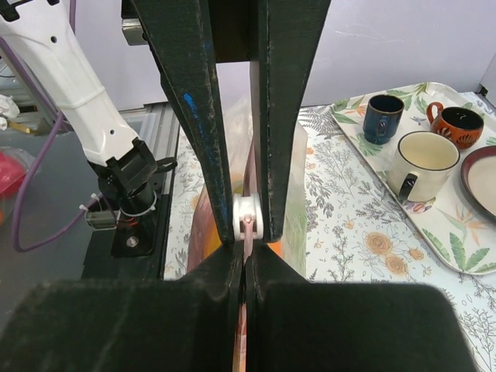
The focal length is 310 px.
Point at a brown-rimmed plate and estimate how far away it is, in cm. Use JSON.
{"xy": [477, 170], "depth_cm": 53.3}
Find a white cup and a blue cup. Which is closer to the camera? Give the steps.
White cup: at (426, 158), depth ≈ 48.9 cm
Blue cup: at (384, 108), depth ≈ 58.8 cm
Compare the depths: 48.9 < 58.8
Answer: white cup
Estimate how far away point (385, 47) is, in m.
0.681
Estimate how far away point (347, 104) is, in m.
0.703
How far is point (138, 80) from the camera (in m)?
0.712
